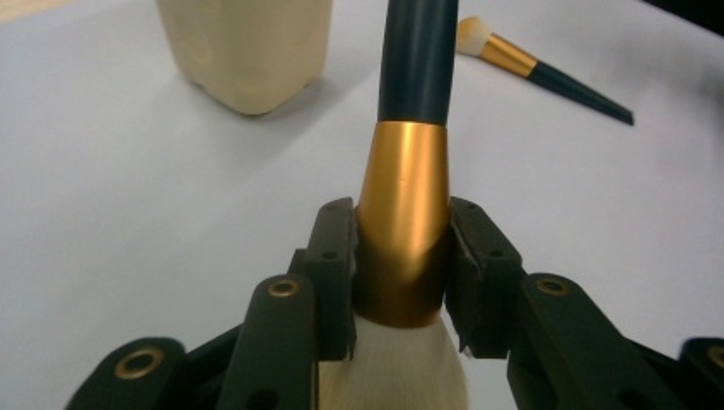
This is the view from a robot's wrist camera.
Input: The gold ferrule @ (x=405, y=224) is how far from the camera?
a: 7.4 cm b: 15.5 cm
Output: a
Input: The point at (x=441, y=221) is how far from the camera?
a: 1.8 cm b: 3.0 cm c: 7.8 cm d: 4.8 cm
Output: c
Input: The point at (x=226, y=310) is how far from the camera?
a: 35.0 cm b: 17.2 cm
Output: b
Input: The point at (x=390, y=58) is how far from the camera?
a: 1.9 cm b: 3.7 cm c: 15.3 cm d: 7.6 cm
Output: d
